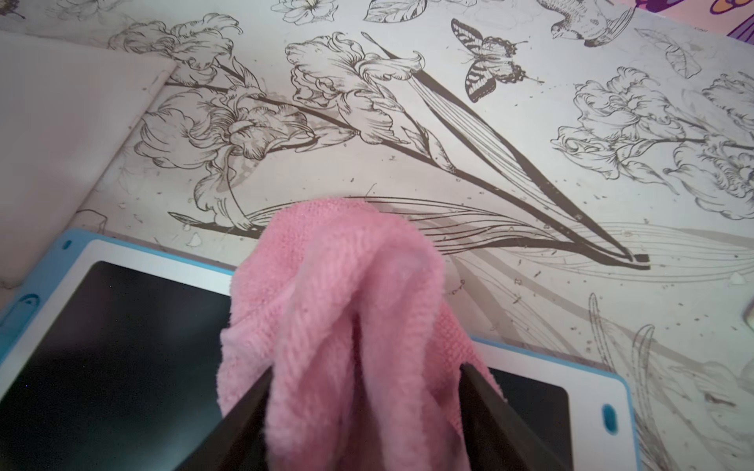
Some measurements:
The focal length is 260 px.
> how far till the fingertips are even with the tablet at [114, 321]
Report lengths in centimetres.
Roughly 3.0 cm
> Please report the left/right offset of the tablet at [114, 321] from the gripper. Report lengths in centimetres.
Left: 12.2 cm
